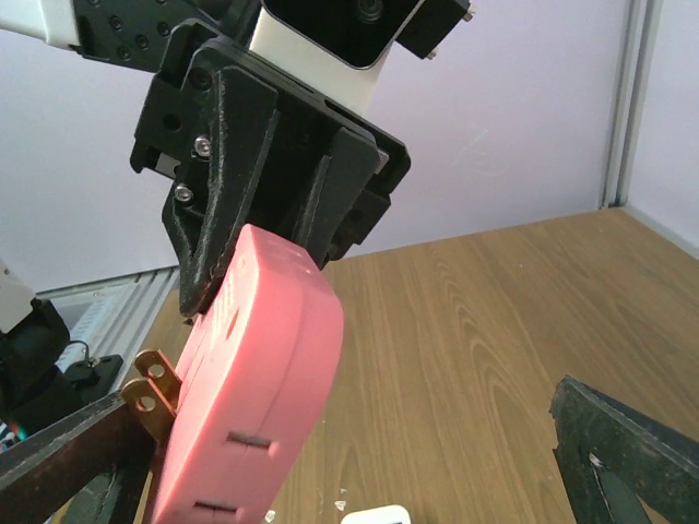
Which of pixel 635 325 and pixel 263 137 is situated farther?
pixel 635 325

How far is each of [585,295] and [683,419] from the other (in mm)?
170

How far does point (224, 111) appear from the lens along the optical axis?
127 mm

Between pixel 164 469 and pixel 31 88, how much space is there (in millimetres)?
692

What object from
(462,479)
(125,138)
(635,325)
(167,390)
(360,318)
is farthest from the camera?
(125,138)

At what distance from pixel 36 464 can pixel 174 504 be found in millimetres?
21

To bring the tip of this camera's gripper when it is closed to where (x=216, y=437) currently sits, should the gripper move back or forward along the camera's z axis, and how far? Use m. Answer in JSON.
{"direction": "back", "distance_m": 0.032}

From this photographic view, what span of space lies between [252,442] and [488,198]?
0.673 m

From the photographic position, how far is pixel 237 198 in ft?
0.384

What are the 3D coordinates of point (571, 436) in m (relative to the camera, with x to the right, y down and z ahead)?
(0.045, 0.035, 0.086)

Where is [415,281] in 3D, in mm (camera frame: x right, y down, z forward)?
(86, 23, 574)

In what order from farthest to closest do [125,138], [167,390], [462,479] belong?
[125,138] → [462,479] → [167,390]

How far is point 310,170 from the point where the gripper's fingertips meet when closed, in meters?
0.099

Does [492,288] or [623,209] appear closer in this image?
[492,288]

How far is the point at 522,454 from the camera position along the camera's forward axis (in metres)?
0.343

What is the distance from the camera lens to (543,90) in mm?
600

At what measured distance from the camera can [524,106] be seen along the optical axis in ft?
2.001

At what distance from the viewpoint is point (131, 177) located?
642 millimetres

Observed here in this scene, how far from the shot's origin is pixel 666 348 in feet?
1.330

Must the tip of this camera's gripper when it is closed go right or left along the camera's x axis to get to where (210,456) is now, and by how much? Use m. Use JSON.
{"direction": "left", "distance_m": 0.022}

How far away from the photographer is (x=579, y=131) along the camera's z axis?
25.02 inches

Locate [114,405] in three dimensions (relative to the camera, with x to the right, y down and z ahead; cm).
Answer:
(-4.6, 2.8, 8.2)

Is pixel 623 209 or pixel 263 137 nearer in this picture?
pixel 263 137

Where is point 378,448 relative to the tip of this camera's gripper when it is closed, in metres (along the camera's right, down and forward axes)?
(0.023, 0.128, 0.276)

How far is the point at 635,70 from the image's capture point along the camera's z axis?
1.891 feet

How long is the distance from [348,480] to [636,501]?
30.8 centimetres

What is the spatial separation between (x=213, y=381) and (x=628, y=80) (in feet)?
2.335
